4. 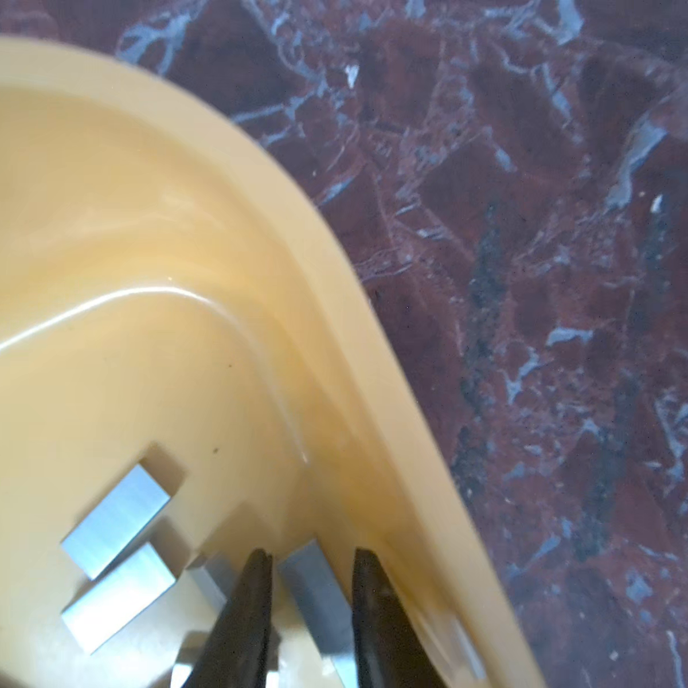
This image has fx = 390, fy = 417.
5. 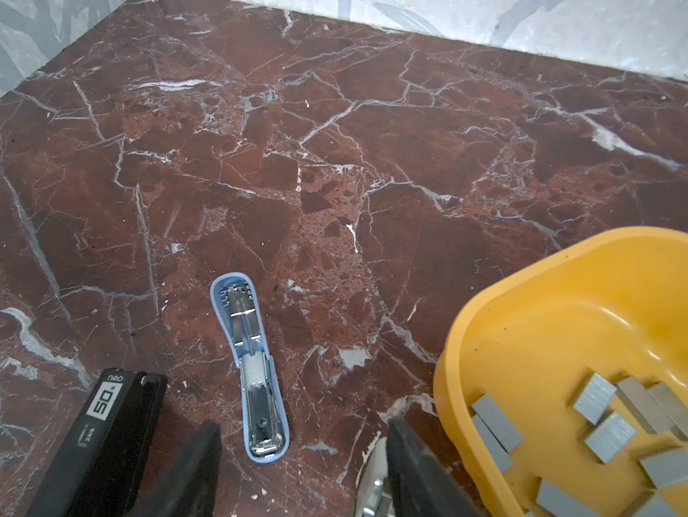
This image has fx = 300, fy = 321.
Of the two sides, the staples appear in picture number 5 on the right.
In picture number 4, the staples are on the left.
